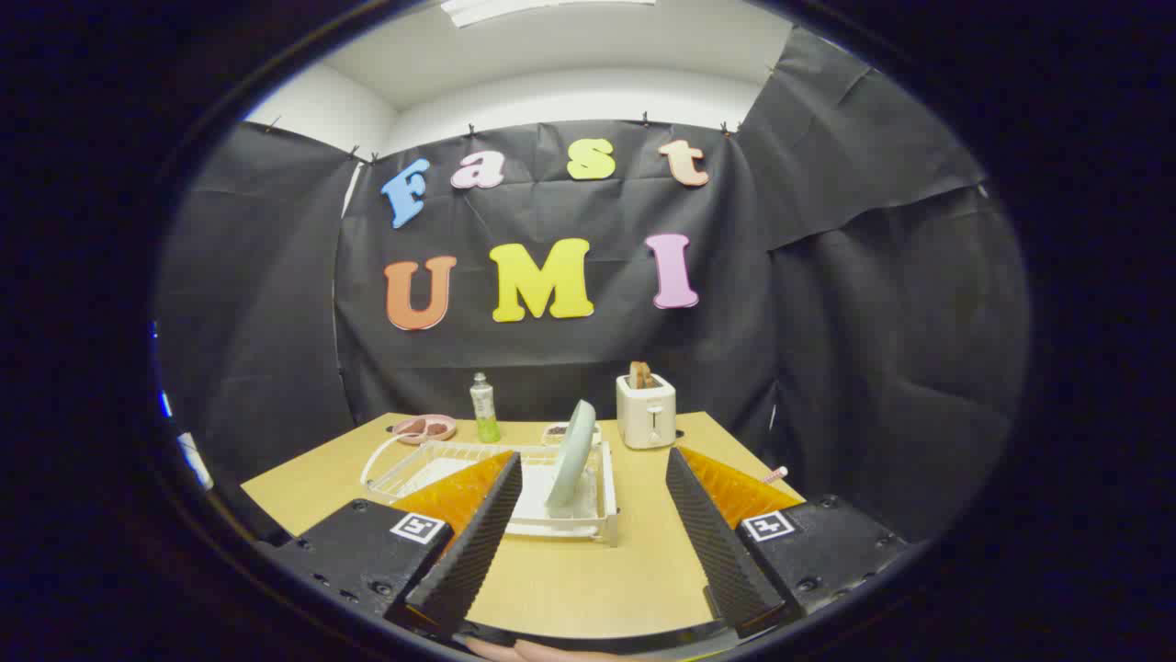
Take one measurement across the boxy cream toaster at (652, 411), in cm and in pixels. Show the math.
Real size ≈ 13.2 cm
Edge pixels: (618, 412), (675, 411)
Apparent size = √((675 − 618)² + (412 − 411)²) = 57 px
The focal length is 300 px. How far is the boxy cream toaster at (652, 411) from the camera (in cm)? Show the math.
Distance from the camera = focal length × real size / apparent size = 300 × 13.2 / 57 = 69.5 cm
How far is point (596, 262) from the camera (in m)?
0.99
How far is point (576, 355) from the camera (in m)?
0.99
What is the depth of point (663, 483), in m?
0.48
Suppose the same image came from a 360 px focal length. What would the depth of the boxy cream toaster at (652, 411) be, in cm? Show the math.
Distance from the camera = focal length × real size / apparent size = 360 × 13.2 / 57 = 83.4 cm
